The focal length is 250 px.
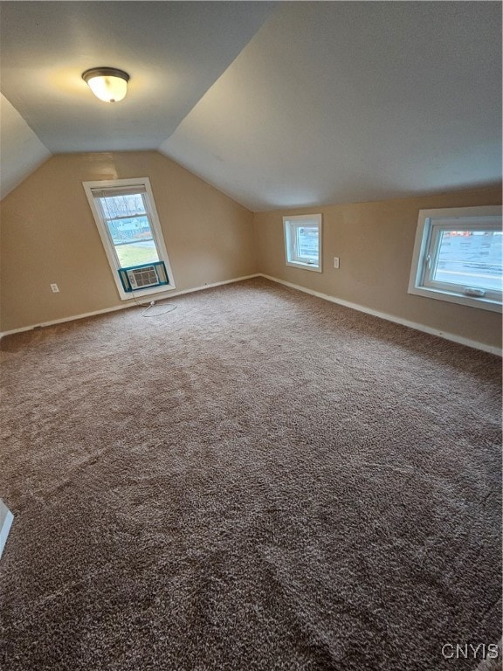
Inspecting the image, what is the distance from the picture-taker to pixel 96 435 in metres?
1.63

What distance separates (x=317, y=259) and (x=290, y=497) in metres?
2.94

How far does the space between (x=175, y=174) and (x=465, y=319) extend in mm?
3836

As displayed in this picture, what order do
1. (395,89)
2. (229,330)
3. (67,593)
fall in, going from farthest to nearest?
(229,330) > (395,89) > (67,593)

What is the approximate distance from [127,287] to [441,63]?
3807 millimetres

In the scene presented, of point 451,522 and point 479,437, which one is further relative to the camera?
point 479,437

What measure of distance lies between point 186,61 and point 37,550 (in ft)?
8.52

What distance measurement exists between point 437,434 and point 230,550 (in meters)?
1.22

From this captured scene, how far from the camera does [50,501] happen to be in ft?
4.18

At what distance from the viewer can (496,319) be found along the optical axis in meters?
1.88

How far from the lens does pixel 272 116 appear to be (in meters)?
1.79

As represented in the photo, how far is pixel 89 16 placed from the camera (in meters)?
1.06

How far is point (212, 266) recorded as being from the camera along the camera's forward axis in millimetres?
4250

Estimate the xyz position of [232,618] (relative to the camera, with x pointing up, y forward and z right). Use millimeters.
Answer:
(-948, 850, -63)

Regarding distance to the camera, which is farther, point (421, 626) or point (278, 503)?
point (278, 503)

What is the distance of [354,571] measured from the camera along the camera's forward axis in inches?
36.6

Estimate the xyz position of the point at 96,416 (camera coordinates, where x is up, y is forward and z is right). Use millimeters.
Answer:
(-570, 1788, -1095)

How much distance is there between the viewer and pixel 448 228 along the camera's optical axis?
6.67 ft

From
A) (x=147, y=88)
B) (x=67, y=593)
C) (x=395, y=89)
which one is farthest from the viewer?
(x=147, y=88)

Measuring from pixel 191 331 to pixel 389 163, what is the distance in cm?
231

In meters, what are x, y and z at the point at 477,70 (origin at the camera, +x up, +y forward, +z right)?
(1.09, 1.04, 0.93)

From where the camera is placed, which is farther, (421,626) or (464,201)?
(464,201)

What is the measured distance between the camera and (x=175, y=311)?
11.5ft
